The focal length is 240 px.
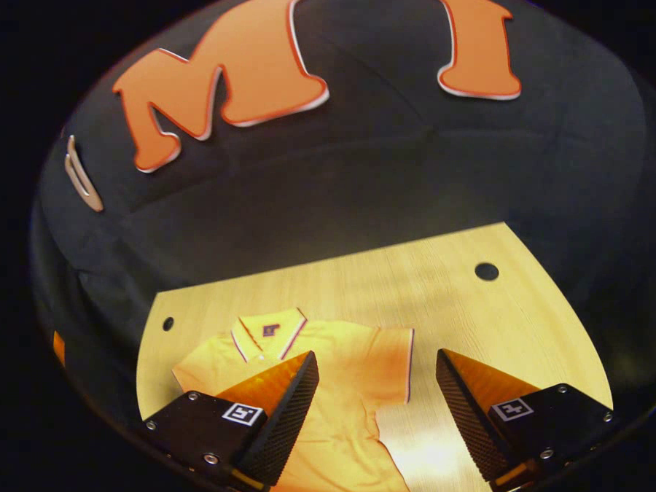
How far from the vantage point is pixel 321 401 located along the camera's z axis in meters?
0.304

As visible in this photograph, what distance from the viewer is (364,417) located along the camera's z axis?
0.264m

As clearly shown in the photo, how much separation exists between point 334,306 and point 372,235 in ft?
0.633

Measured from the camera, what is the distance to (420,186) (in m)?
0.399

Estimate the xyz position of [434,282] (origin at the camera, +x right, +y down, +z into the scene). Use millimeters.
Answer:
(216, 85, 435)

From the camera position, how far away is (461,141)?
1.024 feet

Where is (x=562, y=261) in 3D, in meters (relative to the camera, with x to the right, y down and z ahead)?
(0.685, 0.045, 0.428)

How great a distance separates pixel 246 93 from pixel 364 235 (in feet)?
1.291

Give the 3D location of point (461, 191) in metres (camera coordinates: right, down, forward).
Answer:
(0.265, -0.130, 0.404)

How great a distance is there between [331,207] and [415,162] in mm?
181

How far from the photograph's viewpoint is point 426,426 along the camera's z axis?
8.70 inches

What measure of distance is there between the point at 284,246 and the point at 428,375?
0.416 m

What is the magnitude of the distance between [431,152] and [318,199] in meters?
0.222

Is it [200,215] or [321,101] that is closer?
[321,101]

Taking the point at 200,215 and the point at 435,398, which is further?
the point at 200,215

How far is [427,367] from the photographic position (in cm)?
30.2

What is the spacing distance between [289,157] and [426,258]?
37.4 centimetres

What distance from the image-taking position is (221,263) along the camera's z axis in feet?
1.860

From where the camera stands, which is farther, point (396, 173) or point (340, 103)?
point (396, 173)

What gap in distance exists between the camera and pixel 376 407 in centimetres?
27.3

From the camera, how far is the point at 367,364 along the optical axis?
34.2 cm
